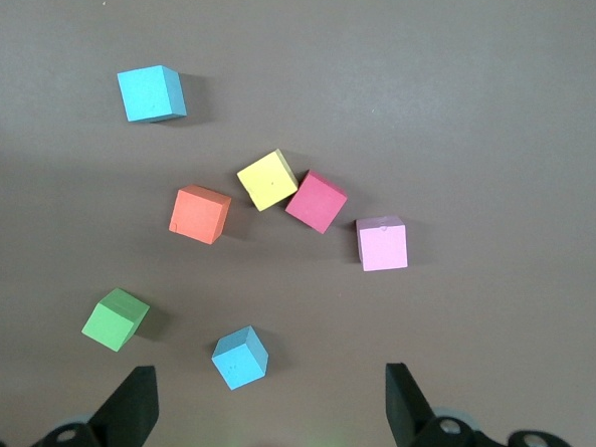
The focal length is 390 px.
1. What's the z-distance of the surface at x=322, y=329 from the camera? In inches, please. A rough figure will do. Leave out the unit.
24
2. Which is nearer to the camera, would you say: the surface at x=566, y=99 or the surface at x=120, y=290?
surface at x=566, y=99
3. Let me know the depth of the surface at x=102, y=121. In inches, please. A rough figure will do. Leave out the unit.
22
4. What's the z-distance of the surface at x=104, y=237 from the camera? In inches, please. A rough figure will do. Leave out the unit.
23
